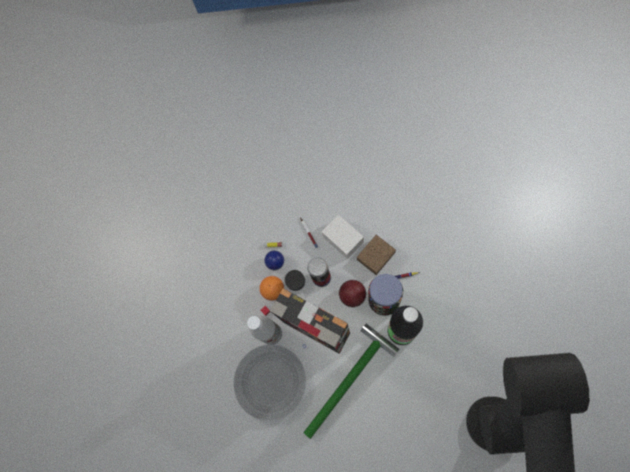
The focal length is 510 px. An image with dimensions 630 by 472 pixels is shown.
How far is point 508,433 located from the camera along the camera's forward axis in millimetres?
1045

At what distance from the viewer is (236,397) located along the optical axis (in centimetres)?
134.3

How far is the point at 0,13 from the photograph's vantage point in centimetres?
183.5

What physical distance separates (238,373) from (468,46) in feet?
3.95

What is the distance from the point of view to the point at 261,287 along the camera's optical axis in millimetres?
1387

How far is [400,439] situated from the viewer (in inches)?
50.94

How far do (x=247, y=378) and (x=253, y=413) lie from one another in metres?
0.09

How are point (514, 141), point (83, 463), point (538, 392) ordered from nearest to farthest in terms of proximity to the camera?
point (538, 392), point (83, 463), point (514, 141)

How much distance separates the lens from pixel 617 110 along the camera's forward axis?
1.50 meters

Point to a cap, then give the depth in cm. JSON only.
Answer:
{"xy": [294, 280], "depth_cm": 141.4}

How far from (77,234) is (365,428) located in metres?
1.01

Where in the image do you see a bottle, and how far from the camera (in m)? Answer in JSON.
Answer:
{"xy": [405, 325], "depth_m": 1.145}

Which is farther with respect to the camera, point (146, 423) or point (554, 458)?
point (146, 423)

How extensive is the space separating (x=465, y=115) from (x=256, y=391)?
1000 mm

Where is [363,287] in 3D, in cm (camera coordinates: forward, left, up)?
(135.9, -12.8, -13.6)

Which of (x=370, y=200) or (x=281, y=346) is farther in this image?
(x=370, y=200)

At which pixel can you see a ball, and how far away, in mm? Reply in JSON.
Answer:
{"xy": [352, 293], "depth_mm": 1340}

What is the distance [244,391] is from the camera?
4.445 feet

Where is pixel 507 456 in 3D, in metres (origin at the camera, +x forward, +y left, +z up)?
(1.259, -0.472, -0.541)

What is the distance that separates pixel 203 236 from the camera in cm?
150.7
